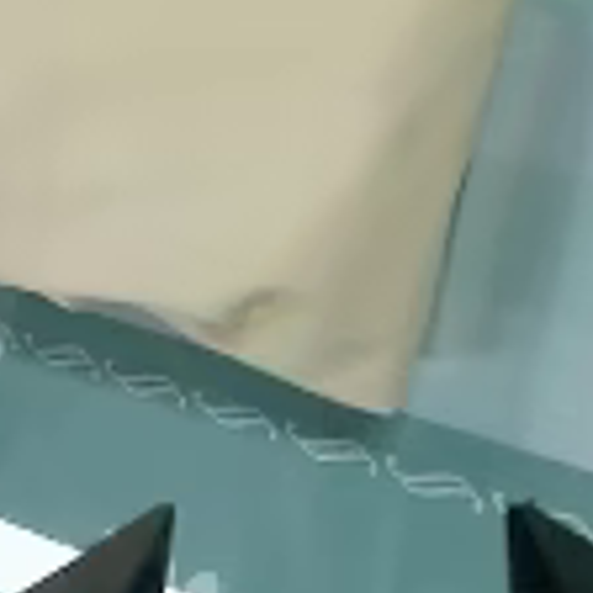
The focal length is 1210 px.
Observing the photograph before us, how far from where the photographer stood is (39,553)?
0.442m

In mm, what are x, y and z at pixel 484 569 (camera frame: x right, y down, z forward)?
(55, 80, 353)

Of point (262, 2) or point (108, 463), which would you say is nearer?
point (262, 2)

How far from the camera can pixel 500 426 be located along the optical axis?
34.3 cm

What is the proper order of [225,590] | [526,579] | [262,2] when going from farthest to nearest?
[225,590]
[262,2]
[526,579]

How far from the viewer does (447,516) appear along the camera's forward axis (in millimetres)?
357

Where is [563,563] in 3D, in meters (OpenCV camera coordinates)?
(0.037, 0.037, 0.167)

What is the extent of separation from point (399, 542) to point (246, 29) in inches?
6.30

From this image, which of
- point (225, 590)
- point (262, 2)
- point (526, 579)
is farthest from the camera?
point (225, 590)

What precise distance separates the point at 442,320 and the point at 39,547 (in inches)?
7.29

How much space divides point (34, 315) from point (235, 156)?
13.7 cm

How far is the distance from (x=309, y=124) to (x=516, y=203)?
64 millimetres

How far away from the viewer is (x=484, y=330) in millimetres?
339

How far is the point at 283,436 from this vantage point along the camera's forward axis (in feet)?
1.249

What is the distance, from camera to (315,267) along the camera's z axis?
0.998 feet

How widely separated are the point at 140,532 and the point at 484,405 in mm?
181

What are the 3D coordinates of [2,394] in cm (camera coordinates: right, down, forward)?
(-10.5, 3.5, 43.6)

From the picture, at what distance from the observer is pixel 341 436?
370 mm

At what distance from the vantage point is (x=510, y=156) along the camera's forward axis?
0.325 m

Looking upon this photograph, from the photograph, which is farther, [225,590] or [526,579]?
[225,590]

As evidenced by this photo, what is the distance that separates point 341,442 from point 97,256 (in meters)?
0.095

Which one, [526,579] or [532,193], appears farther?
[532,193]

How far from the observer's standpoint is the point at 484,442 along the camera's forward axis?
346 millimetres
